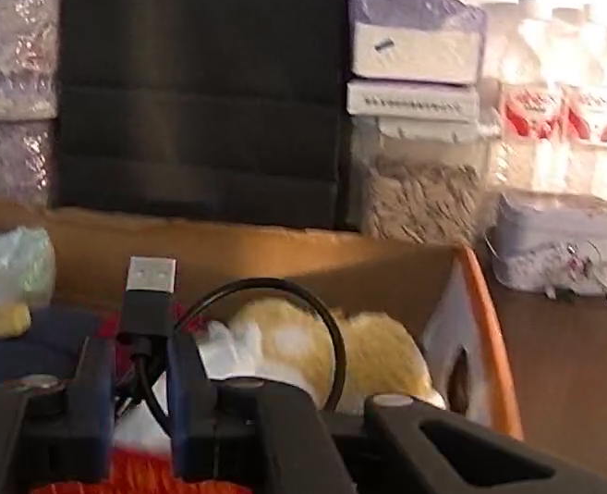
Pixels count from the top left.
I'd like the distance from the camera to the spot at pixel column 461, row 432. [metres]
about 0.086 m
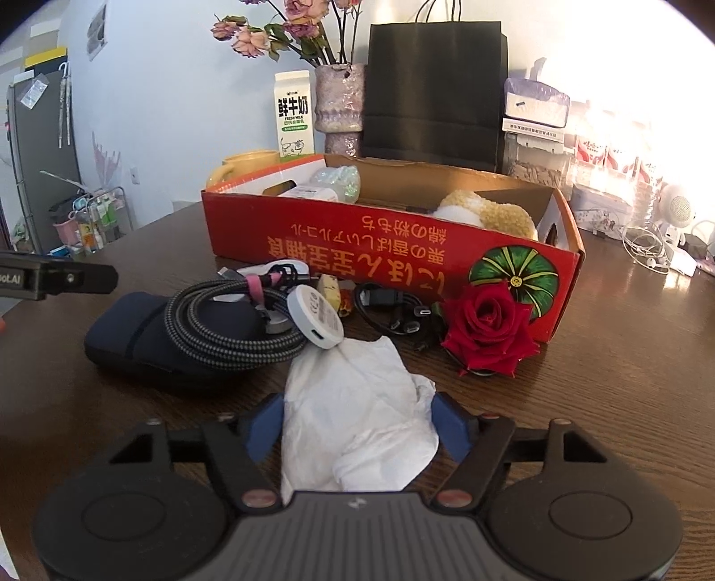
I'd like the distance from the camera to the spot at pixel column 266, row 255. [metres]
about 0.283 m
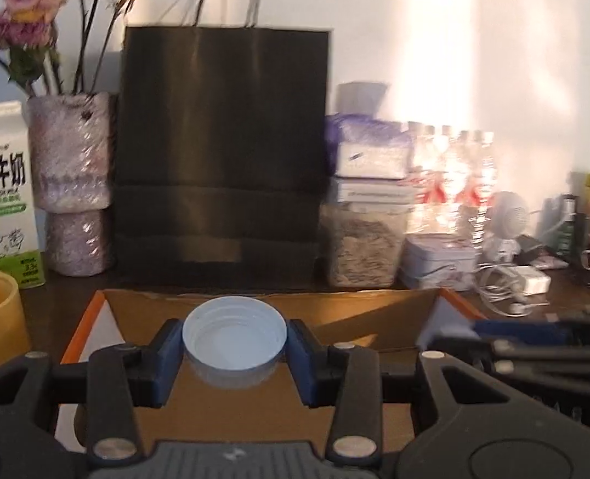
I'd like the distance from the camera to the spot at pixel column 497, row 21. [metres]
about 0.574 m
